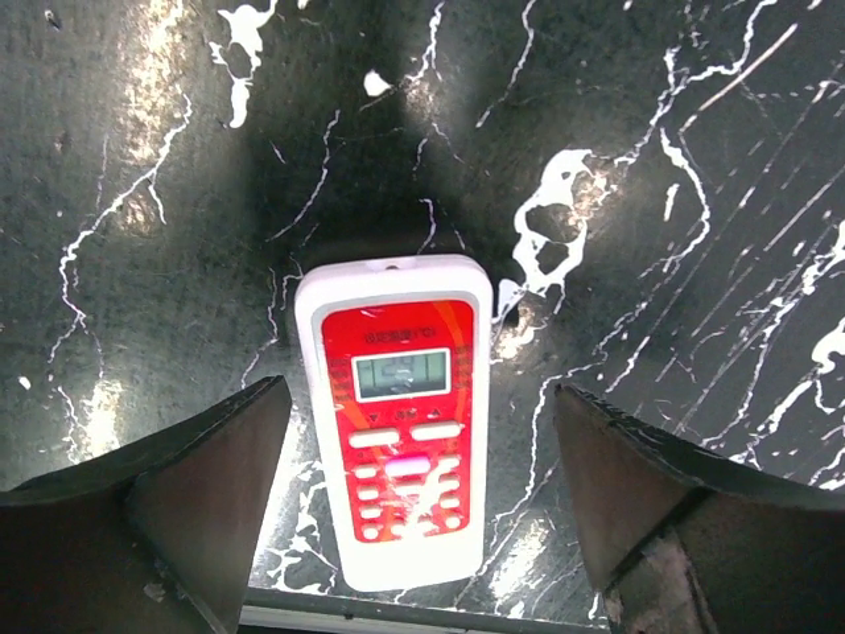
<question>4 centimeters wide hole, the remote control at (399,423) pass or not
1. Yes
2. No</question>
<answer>2. No</answer>
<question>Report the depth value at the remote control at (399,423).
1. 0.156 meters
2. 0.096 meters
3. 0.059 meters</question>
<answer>1. 0.156 meters</answer>
